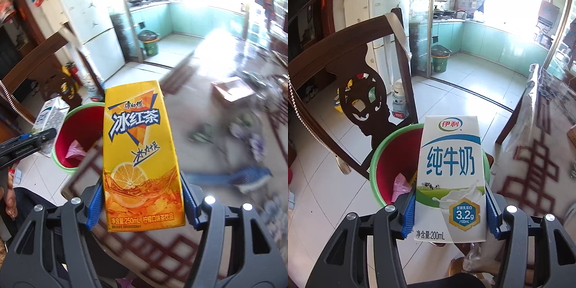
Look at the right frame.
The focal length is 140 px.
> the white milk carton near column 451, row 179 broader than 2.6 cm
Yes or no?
Yes
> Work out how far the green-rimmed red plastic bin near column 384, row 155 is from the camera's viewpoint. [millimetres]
284 mm
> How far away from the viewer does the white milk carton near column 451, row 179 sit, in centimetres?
9.8 cm
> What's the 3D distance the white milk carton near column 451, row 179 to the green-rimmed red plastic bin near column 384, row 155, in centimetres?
24.0 cm
